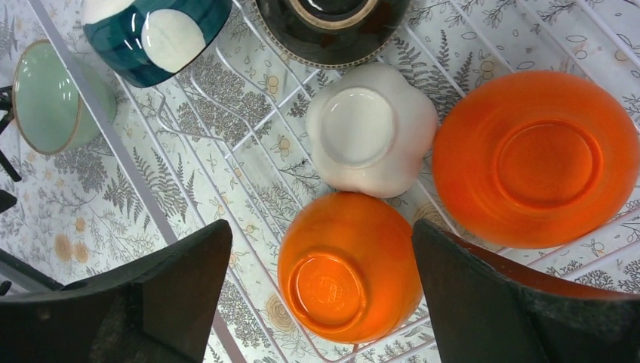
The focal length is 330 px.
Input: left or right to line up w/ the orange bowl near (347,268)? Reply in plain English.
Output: Compared with the jaws, the orange bowl near (347,268) is off to the right.
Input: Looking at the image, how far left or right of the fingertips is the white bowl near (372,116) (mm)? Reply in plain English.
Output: The lateral offset of the white bowl near (372,116) from the gripper fingertips is 32 millimeters right.
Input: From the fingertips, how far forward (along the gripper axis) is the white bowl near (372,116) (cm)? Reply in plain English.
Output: To be level with the white bowl near (372,116), the gripper must still advance 8.3 centimeters.
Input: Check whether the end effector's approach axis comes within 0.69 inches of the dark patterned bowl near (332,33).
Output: No
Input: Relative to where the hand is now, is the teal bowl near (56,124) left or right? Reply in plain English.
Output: The side of the gripper that the teal bowl near (56,124) is on is the left.
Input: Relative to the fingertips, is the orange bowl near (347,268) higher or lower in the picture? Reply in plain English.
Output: The orange bowl near (347,268) is lower in the picture.
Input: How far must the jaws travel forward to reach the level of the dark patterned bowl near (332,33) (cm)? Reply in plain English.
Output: To be level with the dark patterned bowl near (332,33), the gripper must still advance 10.4 centimeters.
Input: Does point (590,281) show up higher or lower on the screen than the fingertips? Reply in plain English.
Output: In the photo, point (590,281) appears lower than the fingertips.
